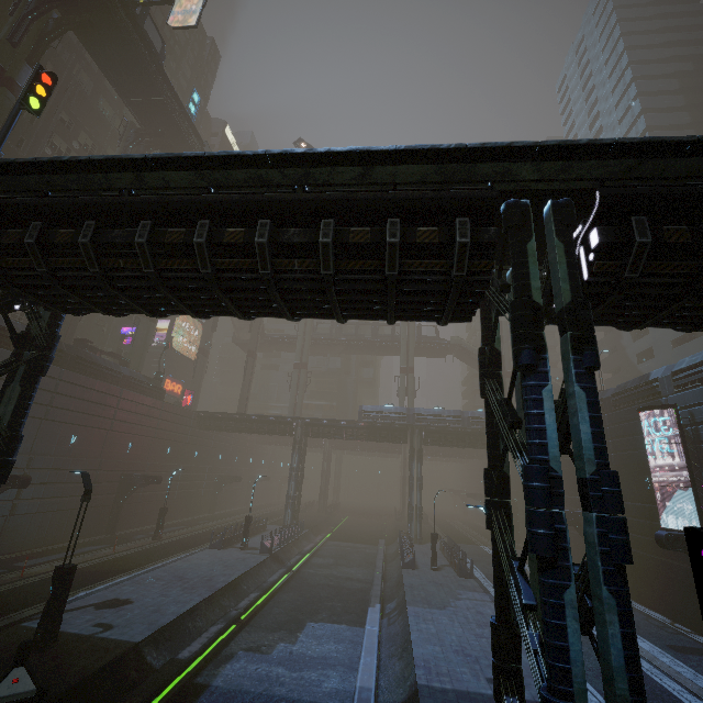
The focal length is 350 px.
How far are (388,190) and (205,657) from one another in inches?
706

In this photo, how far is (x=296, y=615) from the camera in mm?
19016

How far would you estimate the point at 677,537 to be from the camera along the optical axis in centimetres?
1552

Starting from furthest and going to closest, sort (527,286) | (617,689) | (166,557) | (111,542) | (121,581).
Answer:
(111,542), (166,557), (121,581), (527,286), (617,689)

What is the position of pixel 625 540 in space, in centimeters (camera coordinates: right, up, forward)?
(404, -280, 519)

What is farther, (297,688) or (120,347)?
(120,347)

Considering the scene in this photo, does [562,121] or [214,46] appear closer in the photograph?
[214,46]

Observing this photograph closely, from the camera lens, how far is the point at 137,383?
3341 cm

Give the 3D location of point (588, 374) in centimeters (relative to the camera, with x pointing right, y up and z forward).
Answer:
(410, -39, 609)

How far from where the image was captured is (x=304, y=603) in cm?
2084

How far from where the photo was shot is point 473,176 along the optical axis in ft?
23.0

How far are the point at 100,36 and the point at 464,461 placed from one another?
77069 mm

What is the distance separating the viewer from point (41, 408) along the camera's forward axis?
77.7 feet

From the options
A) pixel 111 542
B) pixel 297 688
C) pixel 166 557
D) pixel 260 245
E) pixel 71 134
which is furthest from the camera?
pixel 71 134

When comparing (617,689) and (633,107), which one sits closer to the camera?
(617,689)

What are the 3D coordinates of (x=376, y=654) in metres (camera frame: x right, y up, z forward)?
(0.99, -12.10, 14.05)

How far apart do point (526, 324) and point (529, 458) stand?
2.36m

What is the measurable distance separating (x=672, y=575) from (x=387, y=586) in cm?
1680

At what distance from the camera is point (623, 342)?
46.3 m

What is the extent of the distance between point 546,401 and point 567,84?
85.7 meters

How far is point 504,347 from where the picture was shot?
52594 mm

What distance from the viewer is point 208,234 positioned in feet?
24.3

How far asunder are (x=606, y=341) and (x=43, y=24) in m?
68.5
